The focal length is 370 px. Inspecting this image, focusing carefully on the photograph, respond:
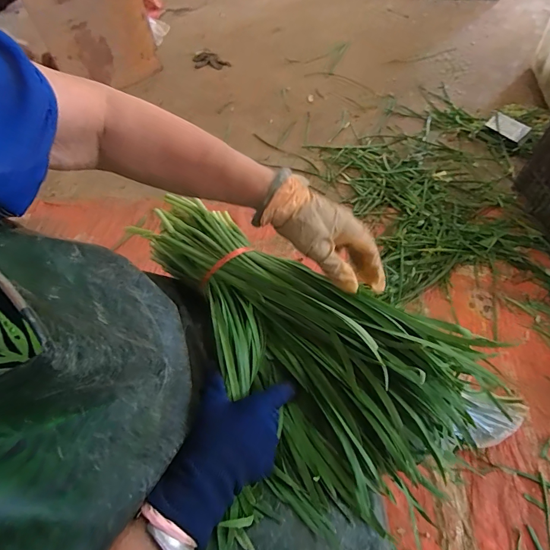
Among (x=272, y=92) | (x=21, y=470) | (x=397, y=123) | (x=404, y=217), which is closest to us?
(x=21, y=470)

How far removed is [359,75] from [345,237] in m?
1.48

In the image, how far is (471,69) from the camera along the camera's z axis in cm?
156.2

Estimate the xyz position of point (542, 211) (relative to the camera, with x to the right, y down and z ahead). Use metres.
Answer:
(0.730, -0.172, 1.015)

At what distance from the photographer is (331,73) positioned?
1544 mm

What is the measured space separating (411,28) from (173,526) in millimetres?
2163

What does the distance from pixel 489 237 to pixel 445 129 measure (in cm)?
51.3

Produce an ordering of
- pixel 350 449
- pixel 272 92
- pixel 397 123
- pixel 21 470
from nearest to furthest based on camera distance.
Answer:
pixel 21 470, pixel 350 449, pixel 397 123, pixel 272 92

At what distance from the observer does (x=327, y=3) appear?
82.54 inches

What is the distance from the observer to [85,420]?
275 millimetres

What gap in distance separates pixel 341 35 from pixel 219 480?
201.2 centimetres

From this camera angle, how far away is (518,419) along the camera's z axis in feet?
2.29

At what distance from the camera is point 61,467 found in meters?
0.24

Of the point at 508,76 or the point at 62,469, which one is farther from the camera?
the point at 508,76

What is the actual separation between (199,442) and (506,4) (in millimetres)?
2496

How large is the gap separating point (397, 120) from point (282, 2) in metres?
1.30

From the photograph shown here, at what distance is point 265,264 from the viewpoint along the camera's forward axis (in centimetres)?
46.0

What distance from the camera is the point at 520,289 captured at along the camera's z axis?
931 millimetres

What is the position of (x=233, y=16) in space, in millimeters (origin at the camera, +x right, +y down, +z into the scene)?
(-219, -1366, 1966)

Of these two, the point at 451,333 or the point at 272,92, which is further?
the point at 272,92

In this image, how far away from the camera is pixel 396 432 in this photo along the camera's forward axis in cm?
38.6

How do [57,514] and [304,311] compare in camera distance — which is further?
[304,311]

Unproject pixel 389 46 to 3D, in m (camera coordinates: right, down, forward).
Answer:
(0.519, -1.037, 1.690)
